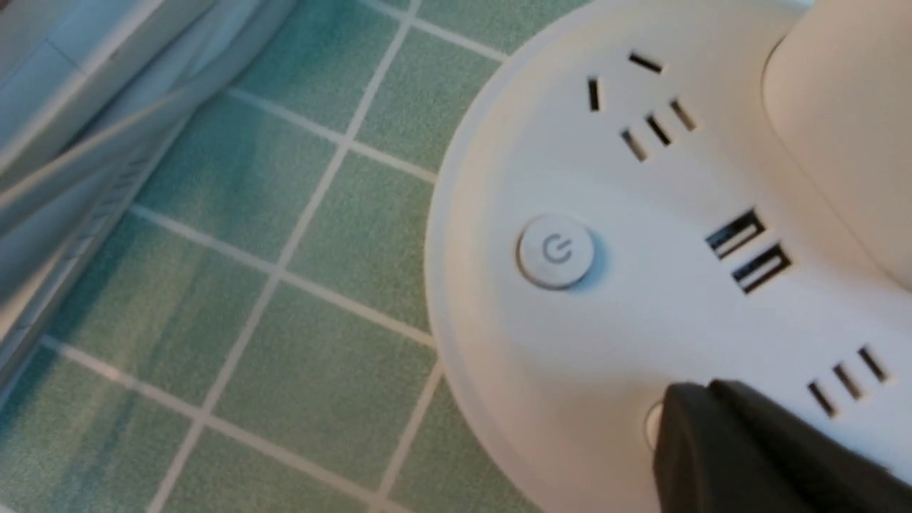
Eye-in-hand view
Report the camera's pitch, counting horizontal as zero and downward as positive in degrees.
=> 79 deg
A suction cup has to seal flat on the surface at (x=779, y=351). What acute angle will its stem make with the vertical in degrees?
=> 1 deg
